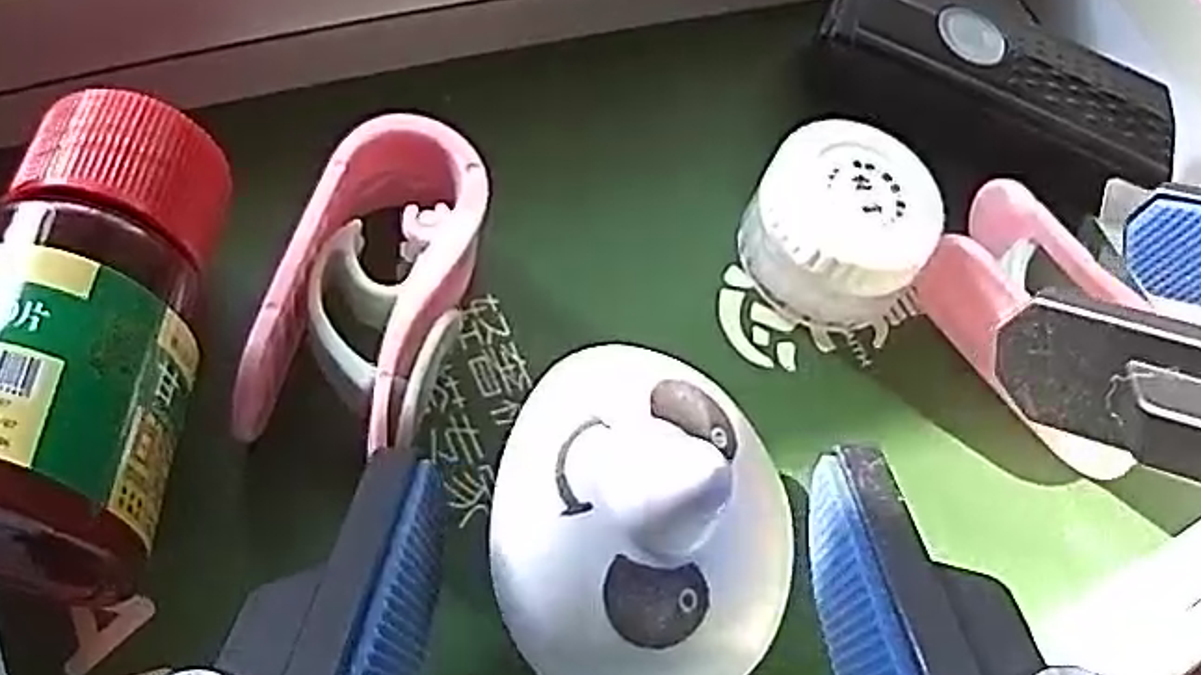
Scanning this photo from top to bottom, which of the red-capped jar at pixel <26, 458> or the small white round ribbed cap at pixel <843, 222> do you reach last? the red-capped jar
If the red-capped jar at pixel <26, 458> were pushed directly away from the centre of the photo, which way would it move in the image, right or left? left
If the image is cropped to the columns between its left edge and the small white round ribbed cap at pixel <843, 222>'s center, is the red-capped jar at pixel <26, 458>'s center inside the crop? yes
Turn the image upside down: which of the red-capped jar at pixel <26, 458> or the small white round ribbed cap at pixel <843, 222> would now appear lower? the small white round ribbed cap
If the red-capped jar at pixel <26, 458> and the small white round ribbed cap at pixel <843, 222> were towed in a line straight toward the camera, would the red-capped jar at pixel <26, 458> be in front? yes
